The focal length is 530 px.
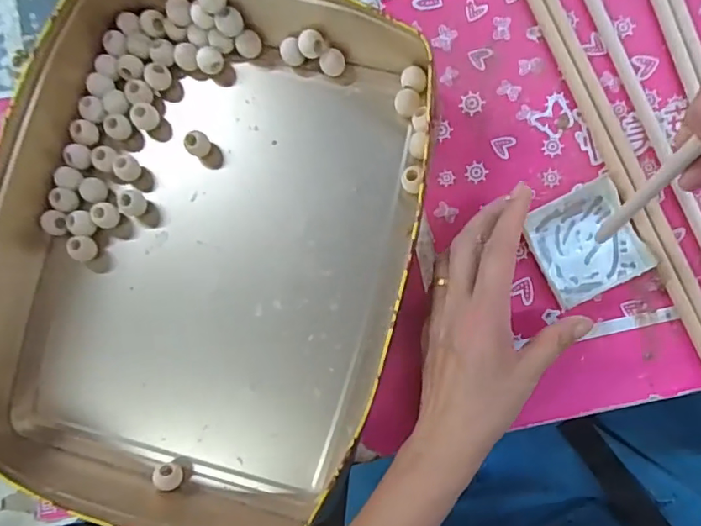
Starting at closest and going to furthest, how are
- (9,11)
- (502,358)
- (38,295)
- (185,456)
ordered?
(502,358) → (185,456) → (38,295) → (9,11)

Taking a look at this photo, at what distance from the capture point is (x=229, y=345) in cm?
41.3

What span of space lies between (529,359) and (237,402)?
0.22 metres

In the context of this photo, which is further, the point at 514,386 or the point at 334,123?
the point at 334,123

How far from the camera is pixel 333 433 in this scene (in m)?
0.39

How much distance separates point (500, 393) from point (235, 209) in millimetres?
247

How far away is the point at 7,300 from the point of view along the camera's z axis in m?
0.43

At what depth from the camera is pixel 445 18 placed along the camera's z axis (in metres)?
0.44

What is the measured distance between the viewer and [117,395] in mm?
432

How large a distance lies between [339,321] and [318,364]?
36 mm

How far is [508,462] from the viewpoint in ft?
1.47

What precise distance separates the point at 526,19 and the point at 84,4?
0.32 metres

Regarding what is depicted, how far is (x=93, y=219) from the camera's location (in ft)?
1.44

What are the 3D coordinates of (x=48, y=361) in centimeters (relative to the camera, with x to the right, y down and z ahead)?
(-23.3, 8.1, 44.5)

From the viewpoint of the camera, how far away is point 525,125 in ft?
1.35

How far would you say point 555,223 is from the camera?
0.39m

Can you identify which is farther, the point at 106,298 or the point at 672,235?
the point at 106,298

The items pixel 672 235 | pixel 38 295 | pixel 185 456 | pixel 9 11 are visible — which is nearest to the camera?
pixel 672 235

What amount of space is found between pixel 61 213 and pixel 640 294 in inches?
17.22

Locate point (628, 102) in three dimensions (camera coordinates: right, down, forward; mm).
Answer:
(210, -120, 397)

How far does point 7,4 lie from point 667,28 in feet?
1.74

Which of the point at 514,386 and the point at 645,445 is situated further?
the point at 645,445

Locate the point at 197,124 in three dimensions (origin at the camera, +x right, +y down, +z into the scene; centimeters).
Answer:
(-11.6, -10.4, 45.5)
